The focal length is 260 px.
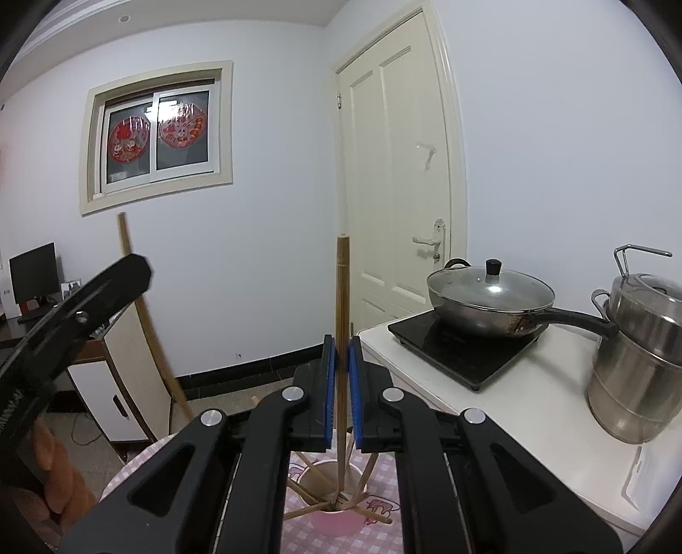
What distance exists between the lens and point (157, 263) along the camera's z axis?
1.29 meters

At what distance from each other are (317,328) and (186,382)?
1.02 meters

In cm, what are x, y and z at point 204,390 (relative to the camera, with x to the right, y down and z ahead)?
(-92.7, 77.0, 151.6)

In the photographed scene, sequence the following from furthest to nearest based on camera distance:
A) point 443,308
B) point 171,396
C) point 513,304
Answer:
point 171,396, point 443,308, point 513,304

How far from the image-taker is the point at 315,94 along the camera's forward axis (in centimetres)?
144.5

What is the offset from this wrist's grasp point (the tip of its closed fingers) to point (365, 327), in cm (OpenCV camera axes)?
(16.1, 28.4, 154.5)

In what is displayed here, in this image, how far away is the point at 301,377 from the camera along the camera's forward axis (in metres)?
0.09

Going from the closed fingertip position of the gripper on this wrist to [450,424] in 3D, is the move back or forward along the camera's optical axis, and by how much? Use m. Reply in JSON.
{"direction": "back", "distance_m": 0.062}

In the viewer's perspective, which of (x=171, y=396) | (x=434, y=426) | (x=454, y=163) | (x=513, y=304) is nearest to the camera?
(x=434, y=426)

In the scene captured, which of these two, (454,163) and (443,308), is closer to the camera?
(443,308)

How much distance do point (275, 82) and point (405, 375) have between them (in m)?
1.76

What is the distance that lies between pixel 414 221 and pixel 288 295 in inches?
37.83

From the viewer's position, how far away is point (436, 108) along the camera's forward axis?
81.0 cm

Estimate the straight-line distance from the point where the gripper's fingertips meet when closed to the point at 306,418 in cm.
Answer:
6.0

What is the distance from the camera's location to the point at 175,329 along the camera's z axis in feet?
4.61

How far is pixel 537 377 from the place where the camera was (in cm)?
40.1

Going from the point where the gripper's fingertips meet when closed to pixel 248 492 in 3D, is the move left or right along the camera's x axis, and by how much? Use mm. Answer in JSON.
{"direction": "left", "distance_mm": 21}

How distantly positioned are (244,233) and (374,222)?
0.76 meters

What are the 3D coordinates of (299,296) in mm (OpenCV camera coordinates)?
(-272, 123, 1722)

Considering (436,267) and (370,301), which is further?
(370,301)

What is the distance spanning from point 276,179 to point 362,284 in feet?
2.73

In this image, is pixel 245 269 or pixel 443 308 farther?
pixel 245 269

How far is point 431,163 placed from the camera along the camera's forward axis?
0.93 metres

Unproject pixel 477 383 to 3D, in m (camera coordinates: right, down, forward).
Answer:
(0.234, 0.180, 0.380)

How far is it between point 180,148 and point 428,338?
166.5cm

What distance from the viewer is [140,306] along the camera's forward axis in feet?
0.30

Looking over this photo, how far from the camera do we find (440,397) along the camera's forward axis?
0.41 metres
